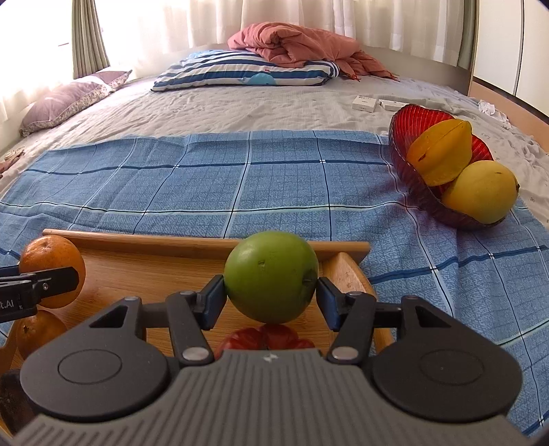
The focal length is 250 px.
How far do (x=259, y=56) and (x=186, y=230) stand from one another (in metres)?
0.799

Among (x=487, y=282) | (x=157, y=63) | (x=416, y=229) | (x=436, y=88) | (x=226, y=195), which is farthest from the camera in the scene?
(x=157, y=63)

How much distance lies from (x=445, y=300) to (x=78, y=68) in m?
1.720

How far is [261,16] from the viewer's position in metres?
1.035

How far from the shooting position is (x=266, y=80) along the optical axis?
766 millimetres

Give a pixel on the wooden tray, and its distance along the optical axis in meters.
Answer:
[177,242], 0.220 meters

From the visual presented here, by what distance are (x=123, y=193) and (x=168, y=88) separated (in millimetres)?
718

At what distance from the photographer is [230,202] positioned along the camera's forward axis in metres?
0.292

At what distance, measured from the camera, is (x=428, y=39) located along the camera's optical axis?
3.219 ft

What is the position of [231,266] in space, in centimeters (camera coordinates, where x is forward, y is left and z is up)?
(12.7, 2.0, -2.4)

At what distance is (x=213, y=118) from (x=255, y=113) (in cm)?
9.7

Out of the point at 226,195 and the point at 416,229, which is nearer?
the point at 416,229

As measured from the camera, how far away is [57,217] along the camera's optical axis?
10.45 inches

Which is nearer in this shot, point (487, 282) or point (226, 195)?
point (487, 282)

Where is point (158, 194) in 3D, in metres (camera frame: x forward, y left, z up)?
(0.304, 0.143, 0.031)

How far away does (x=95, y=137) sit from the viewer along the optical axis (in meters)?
0.536

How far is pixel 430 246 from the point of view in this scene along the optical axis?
0.236m

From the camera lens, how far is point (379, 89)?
0.777 m
